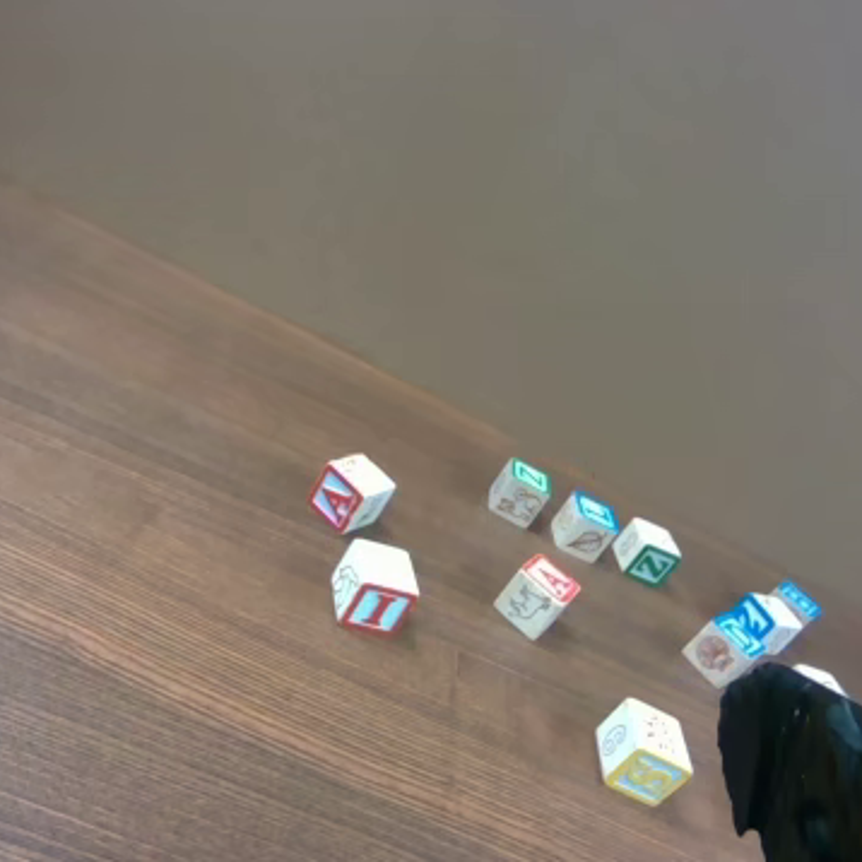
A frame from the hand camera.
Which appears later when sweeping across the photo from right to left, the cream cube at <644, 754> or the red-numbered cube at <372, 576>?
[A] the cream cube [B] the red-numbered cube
[B]
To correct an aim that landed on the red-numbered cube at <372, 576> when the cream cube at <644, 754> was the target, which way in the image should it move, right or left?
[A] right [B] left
[A]
